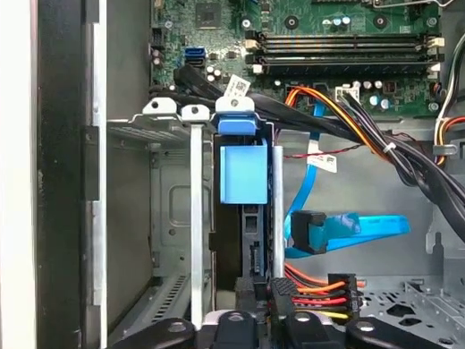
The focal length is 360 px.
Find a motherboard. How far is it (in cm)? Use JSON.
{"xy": [276, 14], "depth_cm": 30.6}
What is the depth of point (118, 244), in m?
0.23
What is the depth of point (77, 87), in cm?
14.7
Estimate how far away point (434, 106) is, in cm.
29.9
